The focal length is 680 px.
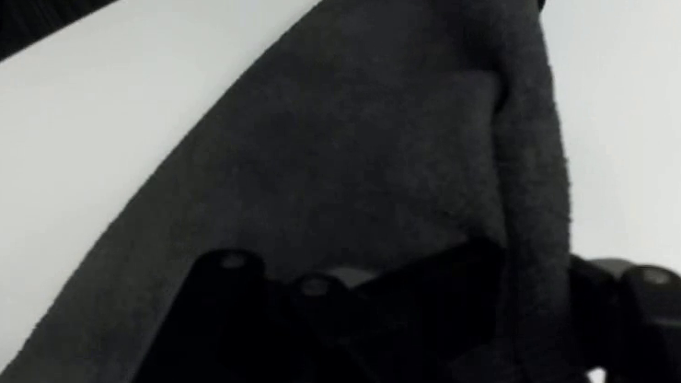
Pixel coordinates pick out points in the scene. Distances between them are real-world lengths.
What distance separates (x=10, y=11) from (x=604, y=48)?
3.841ft

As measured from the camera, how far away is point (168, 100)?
0.26 m

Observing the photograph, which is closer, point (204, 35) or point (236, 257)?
point (236, 257)

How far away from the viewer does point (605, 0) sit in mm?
276

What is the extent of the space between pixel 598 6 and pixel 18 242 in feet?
0.80

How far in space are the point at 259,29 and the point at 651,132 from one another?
6.27 inches

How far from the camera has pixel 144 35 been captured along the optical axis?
0.888ft

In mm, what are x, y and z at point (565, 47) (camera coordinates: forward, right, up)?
(270, 91, 58)

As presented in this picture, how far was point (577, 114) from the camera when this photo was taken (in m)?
0.26

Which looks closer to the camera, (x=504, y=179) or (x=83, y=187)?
(x=504, y=179)

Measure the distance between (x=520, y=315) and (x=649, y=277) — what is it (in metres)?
0.03

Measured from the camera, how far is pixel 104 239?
0.24 metres

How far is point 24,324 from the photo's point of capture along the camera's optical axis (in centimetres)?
23.9

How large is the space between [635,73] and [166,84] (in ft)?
0.61

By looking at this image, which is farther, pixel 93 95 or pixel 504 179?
pixel 93 95

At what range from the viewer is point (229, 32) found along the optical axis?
0.888ft

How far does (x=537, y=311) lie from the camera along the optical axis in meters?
0.14

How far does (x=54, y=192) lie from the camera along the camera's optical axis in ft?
0.83

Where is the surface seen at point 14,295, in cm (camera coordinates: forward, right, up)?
(24.1, -11.5, -3.7)

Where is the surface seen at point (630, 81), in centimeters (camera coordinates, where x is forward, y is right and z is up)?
(26.6, 11.6, 4.4)
